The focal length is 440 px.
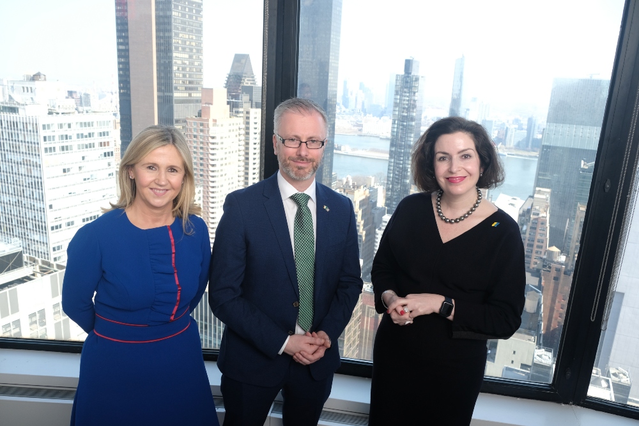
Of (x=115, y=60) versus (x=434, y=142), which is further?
(x=115, y=60)

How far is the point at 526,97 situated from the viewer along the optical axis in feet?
7.29

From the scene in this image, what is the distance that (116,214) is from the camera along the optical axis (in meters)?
1.71

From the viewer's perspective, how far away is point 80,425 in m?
1.70

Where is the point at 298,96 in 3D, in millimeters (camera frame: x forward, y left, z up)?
(2418, 117, 641)

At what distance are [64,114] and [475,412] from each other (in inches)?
110

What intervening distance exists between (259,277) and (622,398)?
214 cm

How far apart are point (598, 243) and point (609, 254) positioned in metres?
0.08

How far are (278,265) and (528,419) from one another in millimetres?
1648

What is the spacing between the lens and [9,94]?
2.47 metres

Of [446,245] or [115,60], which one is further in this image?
[115,60]

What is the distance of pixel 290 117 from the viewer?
1781mm

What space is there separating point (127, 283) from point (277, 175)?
0.73 meters

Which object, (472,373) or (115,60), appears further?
(115,60)

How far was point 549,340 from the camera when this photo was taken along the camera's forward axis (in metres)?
2.45

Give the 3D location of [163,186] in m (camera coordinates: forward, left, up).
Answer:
(1.71, 0.60, 0.10)

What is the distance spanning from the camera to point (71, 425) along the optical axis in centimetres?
178

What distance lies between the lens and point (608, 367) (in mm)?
2402

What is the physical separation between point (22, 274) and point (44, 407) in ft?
2.60

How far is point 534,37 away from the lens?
217cm

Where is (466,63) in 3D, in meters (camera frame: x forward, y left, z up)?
(2.25, -0.75, 0.76)
